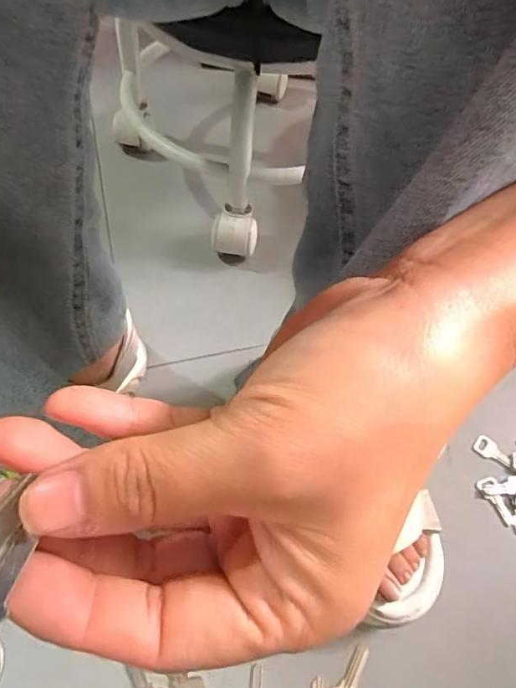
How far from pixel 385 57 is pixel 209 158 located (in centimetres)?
35.1

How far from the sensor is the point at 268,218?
0.602m

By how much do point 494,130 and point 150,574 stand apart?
0.148 meters

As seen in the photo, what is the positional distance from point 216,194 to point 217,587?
23.25 inches

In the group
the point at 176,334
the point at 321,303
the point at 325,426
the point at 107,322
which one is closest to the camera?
the point at 325,426

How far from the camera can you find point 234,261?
549mm

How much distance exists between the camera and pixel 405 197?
0.523 feet

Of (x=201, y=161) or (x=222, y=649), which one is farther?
(x=201, y=161)

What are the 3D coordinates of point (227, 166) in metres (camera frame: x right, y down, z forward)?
(-0.032, -0.182, 0.487)

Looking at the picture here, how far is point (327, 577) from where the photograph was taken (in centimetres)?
9.6

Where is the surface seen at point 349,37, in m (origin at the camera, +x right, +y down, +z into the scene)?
(0.032, -0.107, 0.167)

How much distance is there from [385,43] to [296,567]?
0.161 meters

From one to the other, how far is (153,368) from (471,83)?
14.45 inches

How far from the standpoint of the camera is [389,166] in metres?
0.191

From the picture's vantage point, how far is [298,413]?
9.1 centimetres

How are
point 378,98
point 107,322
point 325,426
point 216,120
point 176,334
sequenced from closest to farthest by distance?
point 325,426
point 378,98
point 107,322
point 176,334
point 216,120

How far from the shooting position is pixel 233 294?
0.520m

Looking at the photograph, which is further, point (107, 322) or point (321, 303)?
point (107, 322)

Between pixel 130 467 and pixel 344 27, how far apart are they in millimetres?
164

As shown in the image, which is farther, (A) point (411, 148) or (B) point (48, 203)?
(B) point (48, 203)

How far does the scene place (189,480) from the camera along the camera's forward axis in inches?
3.61

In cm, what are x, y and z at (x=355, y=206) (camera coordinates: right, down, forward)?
(4.5, -6.3, 21.6)

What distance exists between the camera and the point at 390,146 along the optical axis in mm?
183
